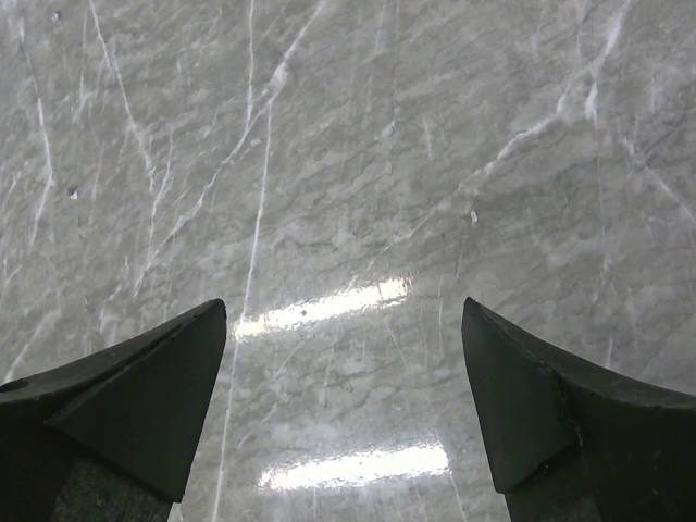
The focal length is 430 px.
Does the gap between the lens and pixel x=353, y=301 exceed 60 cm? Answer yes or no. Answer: no
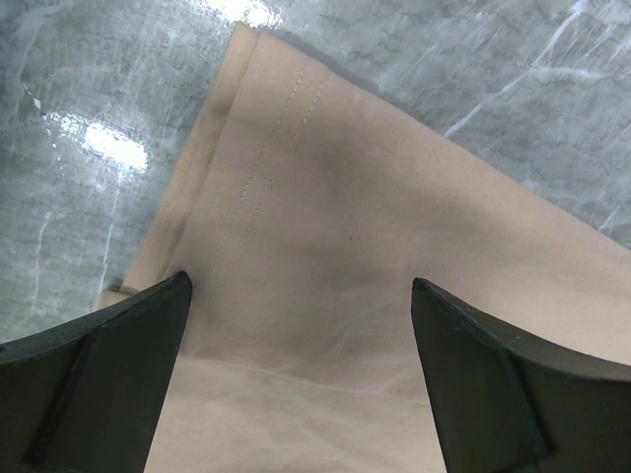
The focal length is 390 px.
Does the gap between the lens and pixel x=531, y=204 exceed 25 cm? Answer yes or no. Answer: no
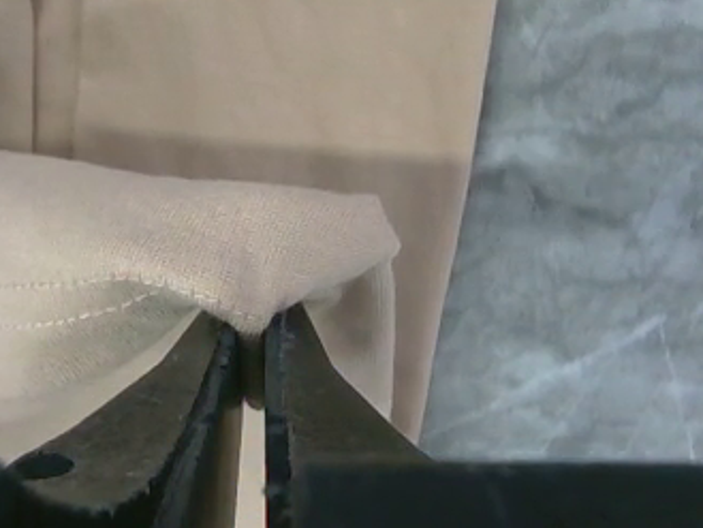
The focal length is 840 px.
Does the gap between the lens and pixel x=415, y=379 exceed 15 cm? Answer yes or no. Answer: yes
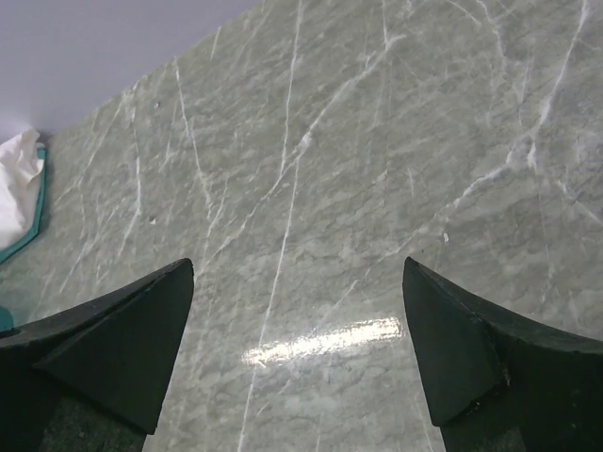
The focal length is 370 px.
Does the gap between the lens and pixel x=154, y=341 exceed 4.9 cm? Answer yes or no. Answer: yes
